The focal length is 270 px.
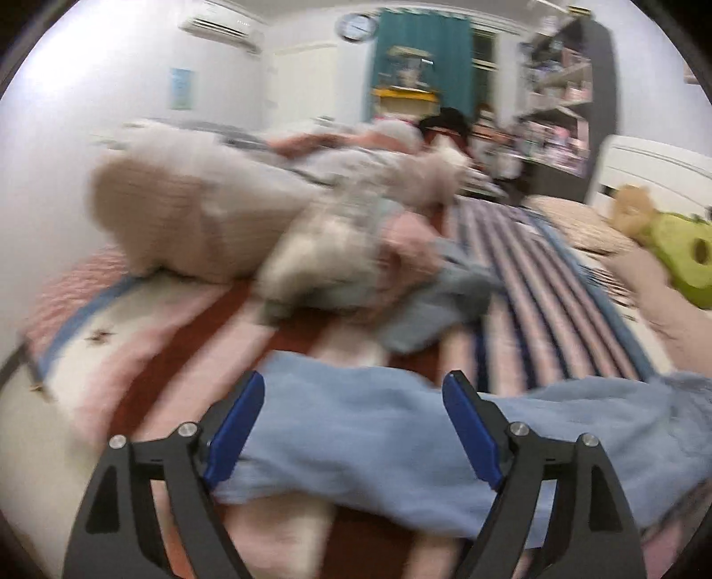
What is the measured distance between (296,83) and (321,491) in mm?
3613

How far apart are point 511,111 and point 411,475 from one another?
11.064ft

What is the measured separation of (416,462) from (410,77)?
120.31 inches

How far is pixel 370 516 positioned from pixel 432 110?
120.39 inches

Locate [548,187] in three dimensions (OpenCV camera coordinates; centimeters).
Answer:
(112.5, -64.9, 118.8)

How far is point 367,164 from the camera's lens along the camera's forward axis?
0.636 m

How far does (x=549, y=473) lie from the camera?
0.054 metres

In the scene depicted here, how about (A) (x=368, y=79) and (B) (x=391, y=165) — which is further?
(A) (x=368, y=79)

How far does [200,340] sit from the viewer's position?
0.315 meters

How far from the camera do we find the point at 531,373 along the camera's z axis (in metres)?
0.296

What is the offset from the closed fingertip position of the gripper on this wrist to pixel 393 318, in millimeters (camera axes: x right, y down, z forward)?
(49, -11, 208)

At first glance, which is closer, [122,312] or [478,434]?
[478,434]

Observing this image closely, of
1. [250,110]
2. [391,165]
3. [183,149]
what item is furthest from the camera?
[250,110]

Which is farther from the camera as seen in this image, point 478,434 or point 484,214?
point 484,214

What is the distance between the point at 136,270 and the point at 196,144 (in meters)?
0.250

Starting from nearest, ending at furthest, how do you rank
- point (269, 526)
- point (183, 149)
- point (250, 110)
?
point (269, 526)
point (183, 149)
point (250, 110)

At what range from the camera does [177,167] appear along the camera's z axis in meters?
0.308

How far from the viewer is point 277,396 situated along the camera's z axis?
23.7 cm

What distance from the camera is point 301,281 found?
310 millimetres

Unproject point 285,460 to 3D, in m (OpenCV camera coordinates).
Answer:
(-0.050, 0.118, 0.171)

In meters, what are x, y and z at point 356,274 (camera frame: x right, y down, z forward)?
(0.003, -0.028, 0.297)

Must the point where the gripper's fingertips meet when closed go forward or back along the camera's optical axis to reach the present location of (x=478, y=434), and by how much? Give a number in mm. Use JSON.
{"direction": "back", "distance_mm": 55}

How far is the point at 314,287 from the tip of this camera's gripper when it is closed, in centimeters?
19.6

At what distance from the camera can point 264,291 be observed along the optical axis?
34.4cm

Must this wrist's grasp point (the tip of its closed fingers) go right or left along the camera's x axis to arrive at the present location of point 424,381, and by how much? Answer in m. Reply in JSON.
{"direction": "right", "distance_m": 0.079}

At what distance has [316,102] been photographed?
2.560 meters
